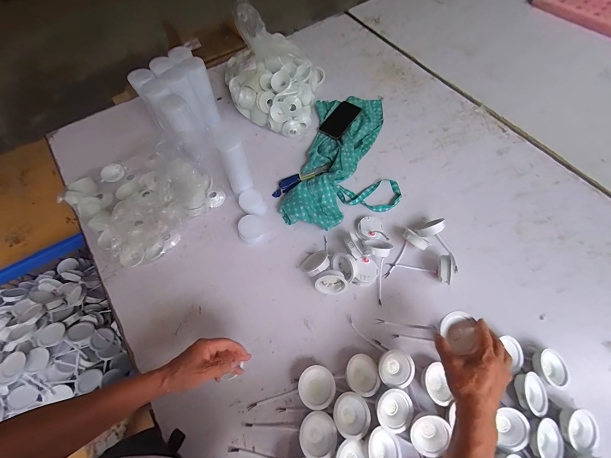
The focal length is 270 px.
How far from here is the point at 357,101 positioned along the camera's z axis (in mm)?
909

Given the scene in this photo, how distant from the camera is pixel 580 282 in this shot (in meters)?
0.636

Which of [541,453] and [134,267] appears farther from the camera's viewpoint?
[134,267]

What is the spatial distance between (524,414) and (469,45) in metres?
1.263

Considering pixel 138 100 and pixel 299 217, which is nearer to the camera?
pixel 299 217

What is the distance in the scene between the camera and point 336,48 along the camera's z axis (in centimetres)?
105.1

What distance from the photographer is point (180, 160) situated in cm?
71.3

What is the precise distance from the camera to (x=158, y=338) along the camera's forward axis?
588 mm

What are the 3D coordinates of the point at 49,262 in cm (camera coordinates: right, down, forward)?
(-105.5, 13.8, 109.2)

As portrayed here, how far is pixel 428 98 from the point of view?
931 mm

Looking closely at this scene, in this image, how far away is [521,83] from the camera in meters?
0.998

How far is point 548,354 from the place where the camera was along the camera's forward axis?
0.538m

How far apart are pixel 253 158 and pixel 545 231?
0.838 meters

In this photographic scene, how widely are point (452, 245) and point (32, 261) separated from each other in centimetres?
151.0

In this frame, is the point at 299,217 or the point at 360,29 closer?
the point at 299,217

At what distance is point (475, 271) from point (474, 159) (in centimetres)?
35.9

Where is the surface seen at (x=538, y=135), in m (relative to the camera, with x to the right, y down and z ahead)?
(0.794, -0.320, 0.905)

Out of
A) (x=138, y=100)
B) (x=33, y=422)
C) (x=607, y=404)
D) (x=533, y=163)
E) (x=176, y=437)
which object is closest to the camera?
(x=33, y=422)

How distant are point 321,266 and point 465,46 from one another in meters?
1.125

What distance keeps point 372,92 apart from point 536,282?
0.759 meters

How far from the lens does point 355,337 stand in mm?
581

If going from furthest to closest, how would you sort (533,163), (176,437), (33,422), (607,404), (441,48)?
1. (441,48)
2. (533,163)
3. (607,404)
4. (176,437)
5. (33,422)

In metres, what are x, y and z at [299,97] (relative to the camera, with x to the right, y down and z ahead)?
(-0.019, -0.393, 0.791)
